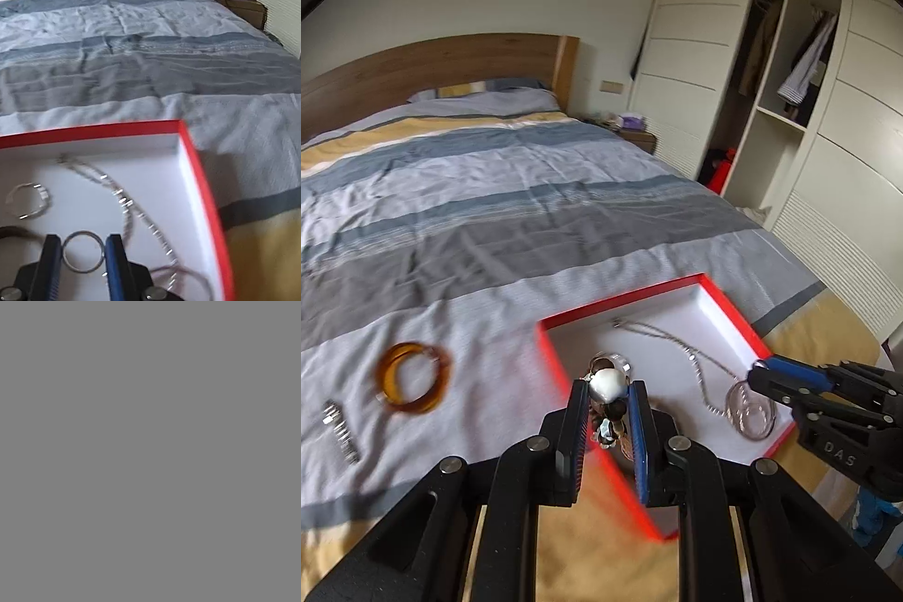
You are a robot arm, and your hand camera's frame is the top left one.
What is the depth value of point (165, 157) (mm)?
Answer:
277 mm.
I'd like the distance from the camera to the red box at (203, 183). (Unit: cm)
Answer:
21.5 cm.
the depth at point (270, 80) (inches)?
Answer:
17.2 in.
